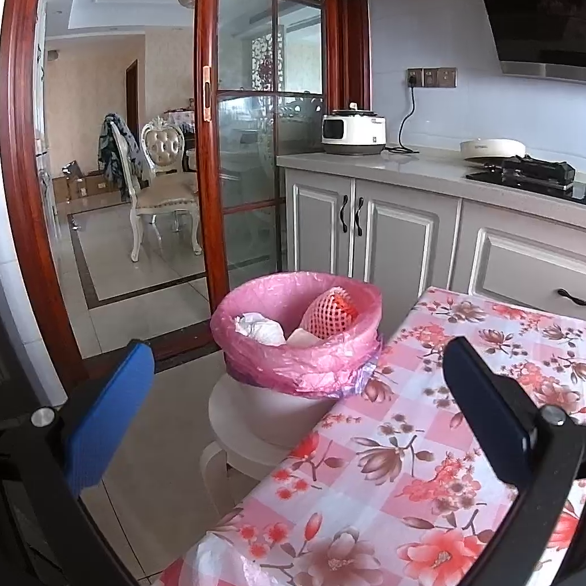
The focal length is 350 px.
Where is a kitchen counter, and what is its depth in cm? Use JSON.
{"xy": [442, 176], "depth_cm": 86.0}
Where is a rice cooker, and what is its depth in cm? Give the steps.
Position in the image: (351, 132)
Endpoints: (321, 129), (386, 129)
Size in the image = 386 - 321 = 65 px
True size ≈ 27.2 cm
Depth = focal length × true size / size in the image = 350 × 27.2 / 65 = 146.5 cm
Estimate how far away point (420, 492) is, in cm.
27.7
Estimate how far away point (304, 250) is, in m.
1.421
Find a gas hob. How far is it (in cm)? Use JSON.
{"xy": [585, 194], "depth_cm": 63.6}
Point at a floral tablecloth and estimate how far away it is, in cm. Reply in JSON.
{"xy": [414, 467], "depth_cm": 30.9}
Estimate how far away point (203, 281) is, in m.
2.168
